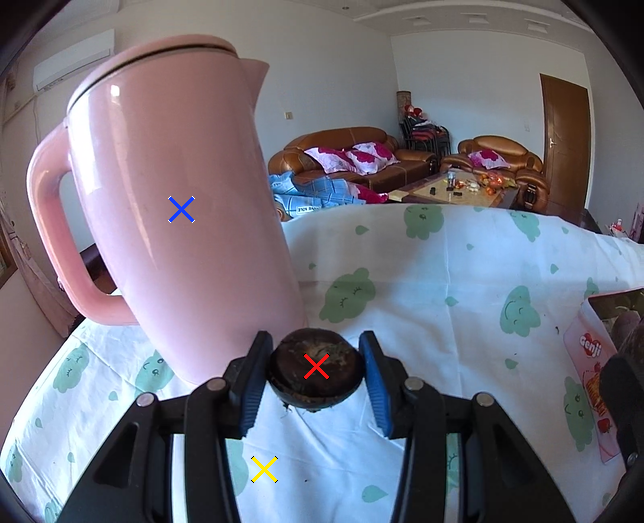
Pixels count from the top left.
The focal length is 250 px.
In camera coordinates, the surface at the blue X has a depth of 4 in.
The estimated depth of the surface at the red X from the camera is 4 in.
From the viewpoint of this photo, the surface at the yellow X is 4 in away.
